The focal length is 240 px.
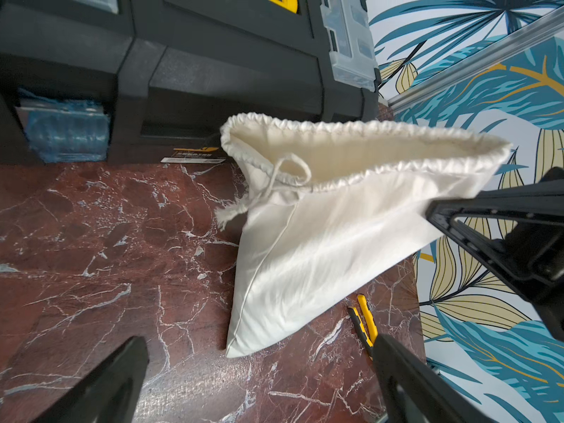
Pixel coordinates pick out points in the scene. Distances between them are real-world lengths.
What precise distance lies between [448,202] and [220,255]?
0.265 meters

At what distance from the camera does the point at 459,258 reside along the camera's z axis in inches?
26.81

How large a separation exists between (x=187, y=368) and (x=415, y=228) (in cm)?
29.3

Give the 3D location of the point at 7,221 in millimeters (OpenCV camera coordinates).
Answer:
(-259, 9, 199)

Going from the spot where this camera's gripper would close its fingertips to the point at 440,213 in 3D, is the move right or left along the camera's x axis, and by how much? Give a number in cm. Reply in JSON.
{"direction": "right", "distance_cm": 12.0}

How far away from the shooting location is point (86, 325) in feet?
0.744

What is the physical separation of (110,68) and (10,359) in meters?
0.256

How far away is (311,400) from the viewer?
0.405 m

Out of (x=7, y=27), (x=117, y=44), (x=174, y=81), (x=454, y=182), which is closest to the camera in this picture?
(x=7, y=27)

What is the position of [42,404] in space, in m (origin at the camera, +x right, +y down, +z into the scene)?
(-0.222, 0.168, 0.199)

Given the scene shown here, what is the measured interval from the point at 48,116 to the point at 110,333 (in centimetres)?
21.2

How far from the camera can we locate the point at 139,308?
26.0cm

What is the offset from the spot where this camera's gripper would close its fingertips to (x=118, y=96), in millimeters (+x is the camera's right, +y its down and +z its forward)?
(-90, -116, 40)

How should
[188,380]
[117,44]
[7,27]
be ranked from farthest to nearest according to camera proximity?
[188,380] → [117,44] → [7,27]

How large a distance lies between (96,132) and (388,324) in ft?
2.121

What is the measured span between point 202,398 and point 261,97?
1.102ft

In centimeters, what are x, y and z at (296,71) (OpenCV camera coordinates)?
(1.2, -11.9, 21.6)

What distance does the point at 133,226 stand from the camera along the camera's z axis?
26.6 cm

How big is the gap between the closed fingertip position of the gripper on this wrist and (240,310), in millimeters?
198

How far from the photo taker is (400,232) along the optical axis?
0.663 ft

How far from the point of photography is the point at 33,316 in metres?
0.202

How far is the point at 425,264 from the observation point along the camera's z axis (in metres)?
0.743

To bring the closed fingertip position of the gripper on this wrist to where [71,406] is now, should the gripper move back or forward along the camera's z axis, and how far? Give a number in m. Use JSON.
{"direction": "back", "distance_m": 0.039}

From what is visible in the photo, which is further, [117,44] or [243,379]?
[243,379]

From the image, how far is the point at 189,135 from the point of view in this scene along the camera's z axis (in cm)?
20.9

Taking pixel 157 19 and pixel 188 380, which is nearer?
pixel 157 19

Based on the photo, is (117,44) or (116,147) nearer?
(117,44)
